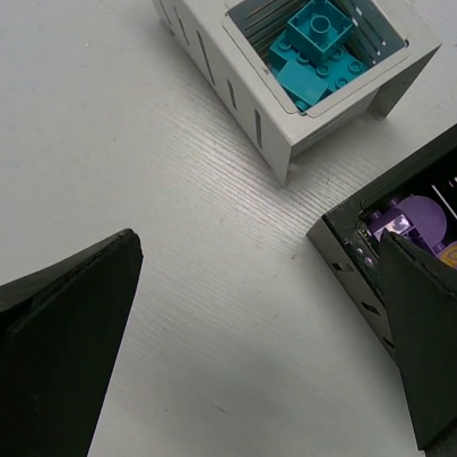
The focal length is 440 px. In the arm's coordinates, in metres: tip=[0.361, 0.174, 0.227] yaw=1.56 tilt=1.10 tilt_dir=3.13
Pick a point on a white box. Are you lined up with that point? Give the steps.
White box: pixel (225, 26)
Spot straight below the gripper: (269, 269)
Gap right in the picture: about -0.024 m
Gap up in the picture: about 0.128 m
Picture right, in the arm's axes = (cos(yaw), sin(yaw)) = (cos(1.56), sin(1.56)) = (0.011, 1.000)
Picture up, in the arm's axes = (-sin(yaw), cos(yaw)) = (-1.000, 0.011)
Move = gap right * picture right + gap up * picture up = -0.024 * (0.011, 1.000) + 0.128 * (-1.000, 0.011) = (-0.128, -0.023) m
Goal = tip + move = (0.361, 0.174) + (-0.128, -0.023) = (0.233, 0.151) m
Distance to move = sqrt((-0.128)^2 + (-0.023)^2) = 0.130 m
Lined up (within 0.02 m)? 0.130 >= 0.02, so no
